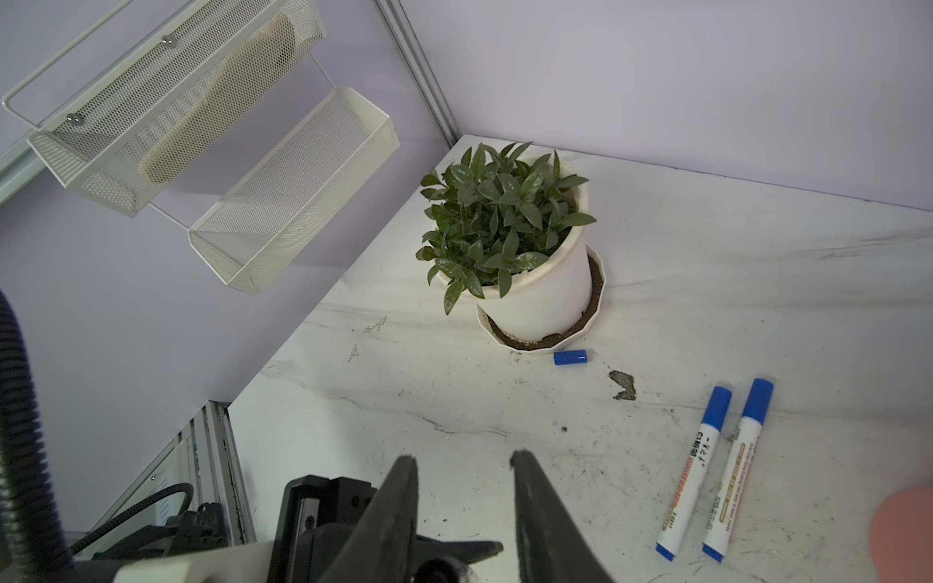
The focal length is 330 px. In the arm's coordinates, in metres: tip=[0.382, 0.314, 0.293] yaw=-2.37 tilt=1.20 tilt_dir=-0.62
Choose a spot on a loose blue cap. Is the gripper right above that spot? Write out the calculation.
Loose blue cap: at (571, 357)
Spot straight below the gripper: (592, 536)
Error right in the picture ≈ 0.018 m (as if seen from straight overhead; perspective puts the point's pixel left of the landing spot)
Error up in the picture ≈ 0.147 m
Picture right, in the arm's axes = (cos(yaw), sin(yaw)) = (cos(-2.37), sin(-2.37)) = (-0.717, -0.697)
Picture up, in the arm's axes = (-sin(yaw), cos(yaw)) = (0.697, -0.717)
Move = error right * picture right + error up * picture up = 0.018 * (-0.717, -0.697) + 0.147 * (0.697, -0.717) = (0.090, -0.118) m
Goal = tip + move = (0.382, 0.314) + (0.090, -0.118) = (0.472, 0.196) m
Length of the move = sqrt(0.090^2 + (-0.118)^2) = 0.148 m
Lined up (within 0.02 m)? 0.148 >= 0.02, so no
